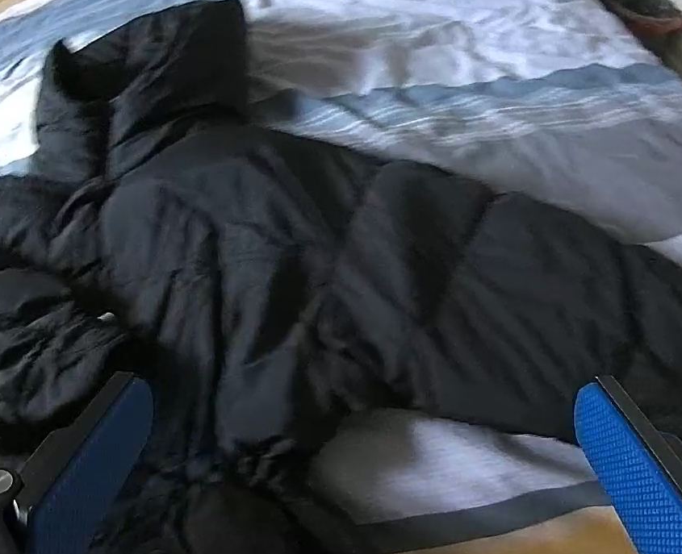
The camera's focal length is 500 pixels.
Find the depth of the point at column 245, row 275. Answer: About 36 cm.
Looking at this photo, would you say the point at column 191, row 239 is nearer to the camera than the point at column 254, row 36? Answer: Yes.
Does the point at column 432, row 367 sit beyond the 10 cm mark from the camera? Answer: Yes.
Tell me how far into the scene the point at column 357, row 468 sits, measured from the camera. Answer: About 31 cm.
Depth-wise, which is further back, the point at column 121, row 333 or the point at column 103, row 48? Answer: The point at column 103, row 48.
